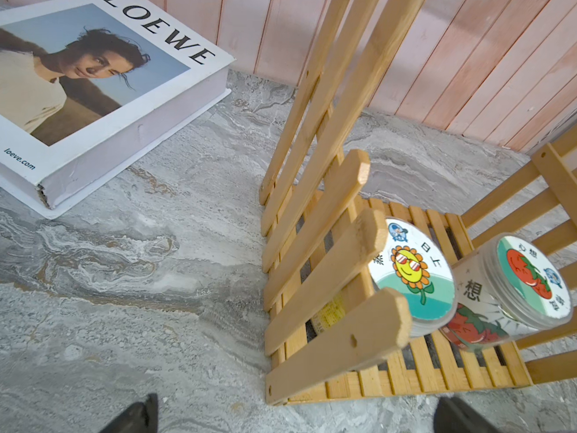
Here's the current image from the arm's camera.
Question: Is the sunflower lid at column 410, row 267 left or right of the robot hand?
Answer: right

